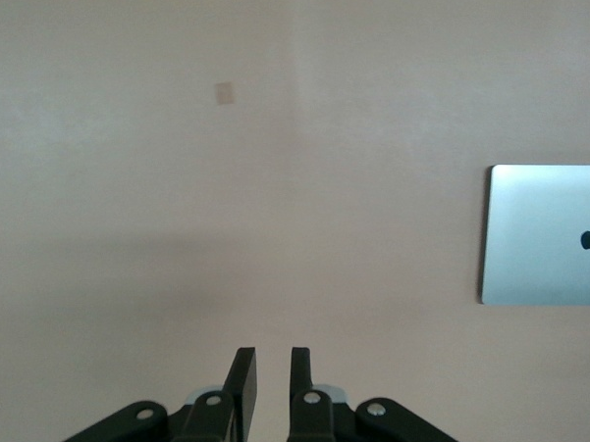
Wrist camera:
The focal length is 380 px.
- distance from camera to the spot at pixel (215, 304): 57.8 cm.
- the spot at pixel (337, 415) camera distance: 11.7 cm.
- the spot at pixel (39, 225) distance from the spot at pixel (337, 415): 59.7 cm.
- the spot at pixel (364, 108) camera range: 53.7 cm.
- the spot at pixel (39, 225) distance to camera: 56.3 cm.
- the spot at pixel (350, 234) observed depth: 56.2 cm.
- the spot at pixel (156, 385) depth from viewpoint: 59.6 cm.
